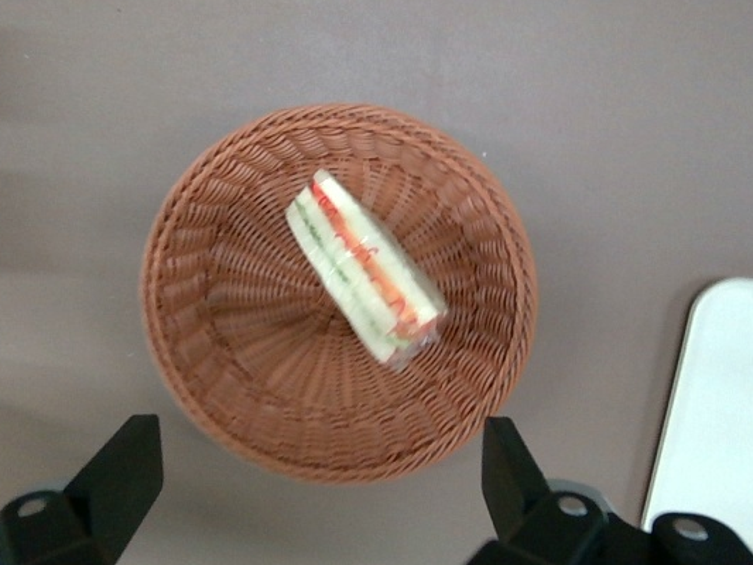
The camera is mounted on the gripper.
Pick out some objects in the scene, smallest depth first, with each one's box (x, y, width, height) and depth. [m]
1. wrapped sandwich: [287, 171, 159, 198]; 0.336 m
2. brown wicker basket: [141, 105, 396, 378]; 0.456 m

